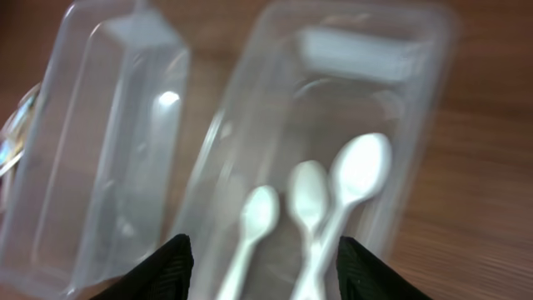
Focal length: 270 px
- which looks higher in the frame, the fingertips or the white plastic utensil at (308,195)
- In the frame, the white plastic utensil at (308,195) appears higher than the fingertips.
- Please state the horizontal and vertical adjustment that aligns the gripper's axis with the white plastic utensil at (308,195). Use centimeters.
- Move the gripper 4.1 centimeters to the right and 7.4 centimeters down.
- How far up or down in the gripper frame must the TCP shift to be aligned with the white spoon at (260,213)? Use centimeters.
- The up/down offset of the white spoon at (260,213) from the tool axis, in the gripper's own frame, is 9.7 centimeters down.
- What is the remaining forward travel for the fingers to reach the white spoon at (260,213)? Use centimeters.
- Looks like 14.4 centimeters.
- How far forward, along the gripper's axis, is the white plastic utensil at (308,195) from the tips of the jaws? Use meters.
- 0.142 meters or so.
